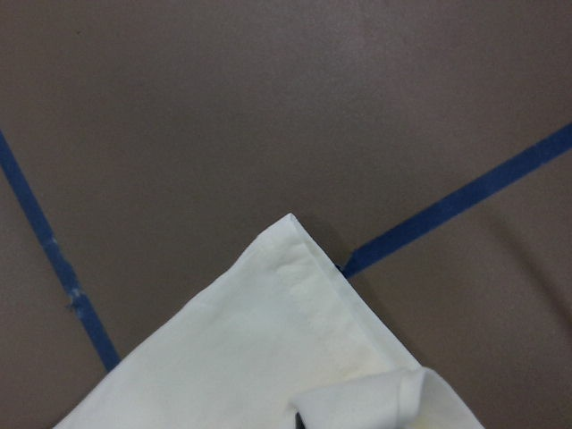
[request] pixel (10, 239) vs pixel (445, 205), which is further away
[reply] pixel (10, 239)
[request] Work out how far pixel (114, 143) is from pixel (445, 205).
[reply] 0.174 m
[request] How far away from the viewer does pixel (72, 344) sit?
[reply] 0.223 m
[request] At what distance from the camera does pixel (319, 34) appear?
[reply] 0.207 m
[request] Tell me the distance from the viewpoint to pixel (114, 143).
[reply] 0.225 m
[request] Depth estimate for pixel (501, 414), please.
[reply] 0.183 m
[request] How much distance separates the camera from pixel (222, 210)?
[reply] 0.212 m
